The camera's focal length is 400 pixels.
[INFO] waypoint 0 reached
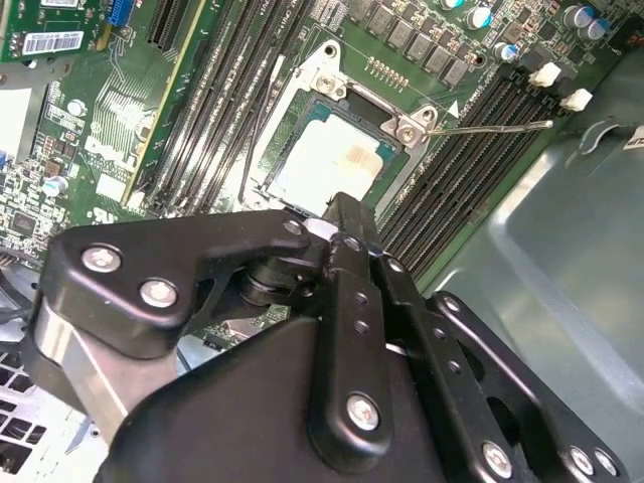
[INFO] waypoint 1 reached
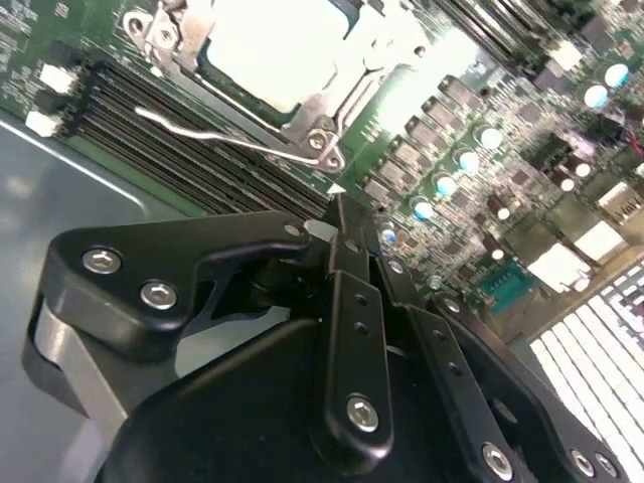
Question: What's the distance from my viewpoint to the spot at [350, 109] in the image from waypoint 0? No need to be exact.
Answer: 8 inches

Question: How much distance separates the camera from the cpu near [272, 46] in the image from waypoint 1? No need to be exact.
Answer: 6 inches

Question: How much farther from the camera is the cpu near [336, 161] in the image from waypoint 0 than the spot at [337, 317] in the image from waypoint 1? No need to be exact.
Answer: 5 inches

